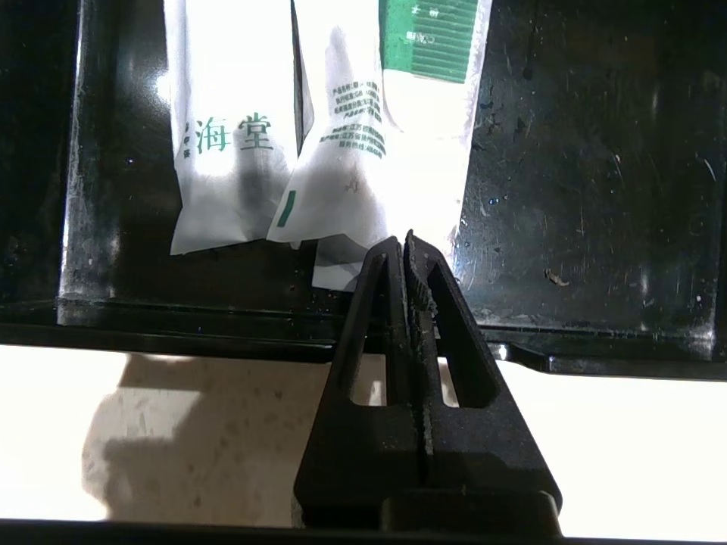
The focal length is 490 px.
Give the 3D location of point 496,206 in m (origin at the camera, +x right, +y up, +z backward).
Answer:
(0.048, 0.024, -0.180)

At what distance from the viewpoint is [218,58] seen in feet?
0.511

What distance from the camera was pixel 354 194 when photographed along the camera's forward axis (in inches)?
5.86

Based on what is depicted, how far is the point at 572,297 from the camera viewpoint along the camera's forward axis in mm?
181

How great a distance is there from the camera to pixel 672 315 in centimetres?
18.4

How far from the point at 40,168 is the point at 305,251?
8.6 cm

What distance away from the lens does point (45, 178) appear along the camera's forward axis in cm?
15.6

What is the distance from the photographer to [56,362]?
16.0 cm

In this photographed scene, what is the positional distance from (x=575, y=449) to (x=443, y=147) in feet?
0.387

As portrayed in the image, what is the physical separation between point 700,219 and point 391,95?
4.96 inches

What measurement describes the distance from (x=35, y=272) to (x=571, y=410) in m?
0.187

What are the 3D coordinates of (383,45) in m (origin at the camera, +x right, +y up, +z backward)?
(0.007, 0.076, -0.165)

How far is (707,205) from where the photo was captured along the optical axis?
0.186m

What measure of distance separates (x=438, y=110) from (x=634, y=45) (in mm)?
83

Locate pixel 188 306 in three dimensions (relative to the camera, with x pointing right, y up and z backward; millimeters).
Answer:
(-60, -11, -168)

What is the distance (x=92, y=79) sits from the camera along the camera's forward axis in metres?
0.167

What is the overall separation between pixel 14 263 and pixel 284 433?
9.8cm

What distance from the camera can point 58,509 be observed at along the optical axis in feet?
0.513
